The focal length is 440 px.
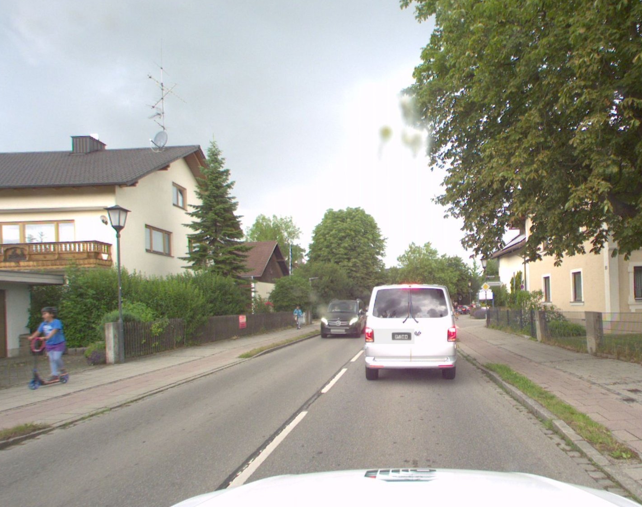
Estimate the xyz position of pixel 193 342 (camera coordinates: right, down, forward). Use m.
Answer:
(-4.55, 3.28, 16.86)

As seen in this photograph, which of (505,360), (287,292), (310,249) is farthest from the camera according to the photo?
(310,249)

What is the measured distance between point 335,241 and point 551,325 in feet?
134

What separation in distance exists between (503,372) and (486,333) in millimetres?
12465

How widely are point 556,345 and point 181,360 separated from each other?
11.5 meters

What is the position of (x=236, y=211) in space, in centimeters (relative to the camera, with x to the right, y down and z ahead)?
(-437, -217, 2547)

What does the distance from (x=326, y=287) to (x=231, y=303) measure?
855 inches

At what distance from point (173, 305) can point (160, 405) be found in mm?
9617

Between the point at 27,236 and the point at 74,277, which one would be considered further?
the point at 27,236

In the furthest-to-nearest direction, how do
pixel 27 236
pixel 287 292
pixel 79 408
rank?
pixel 287 292 > pixel 27 236 > pixel 79 408

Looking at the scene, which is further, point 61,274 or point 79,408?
point 61,274

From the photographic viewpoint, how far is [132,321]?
45.1 ft

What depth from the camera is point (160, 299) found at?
16.9 m

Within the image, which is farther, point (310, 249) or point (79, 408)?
point (310, 249)

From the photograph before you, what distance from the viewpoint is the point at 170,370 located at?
450 inches

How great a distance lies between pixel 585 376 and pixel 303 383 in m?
5.42

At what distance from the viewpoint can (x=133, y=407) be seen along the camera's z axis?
7.35 metres

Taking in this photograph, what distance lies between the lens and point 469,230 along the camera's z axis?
35.8 feet

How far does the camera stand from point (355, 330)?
21316 mm

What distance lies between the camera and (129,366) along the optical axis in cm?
1218

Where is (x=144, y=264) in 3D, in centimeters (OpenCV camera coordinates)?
(-813, 62, 2269)

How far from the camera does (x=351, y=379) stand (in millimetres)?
8978

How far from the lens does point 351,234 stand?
2238 inches
